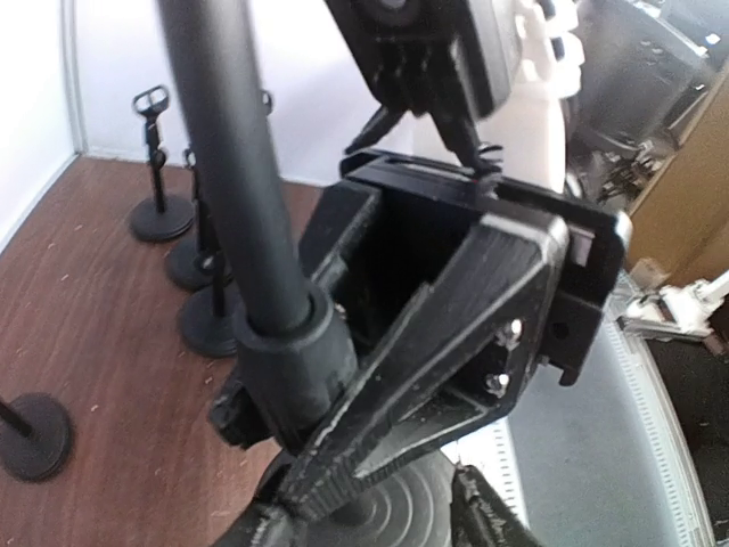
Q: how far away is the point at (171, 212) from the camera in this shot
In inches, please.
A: 22.6 inches.
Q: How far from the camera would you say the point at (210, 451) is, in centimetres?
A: 37.6 centimetres.
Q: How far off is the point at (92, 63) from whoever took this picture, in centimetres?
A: 54.9 centimetres.
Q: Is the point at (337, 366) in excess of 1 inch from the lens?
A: Yes.
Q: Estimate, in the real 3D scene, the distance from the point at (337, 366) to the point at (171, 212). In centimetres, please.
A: 62.0 centimetres.
